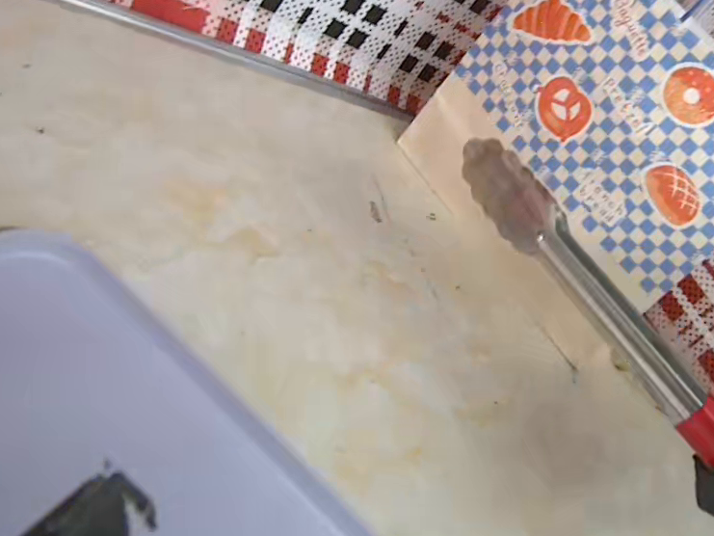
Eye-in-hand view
Please tell me the depth of point (243, 472) as seen from the camera. 0.359 m
Please tell me the depth of point (218, 199) as seen from the camera. 0.470 m
Please tell me the depth of point (670, 527) as seen from the camera. 0.554 m
Please tell me the depth of point (170, 337) as seen from the camera. 0.371 m
Please tell me the depth of point (281, 414) as seen from the camera. 0.397 m
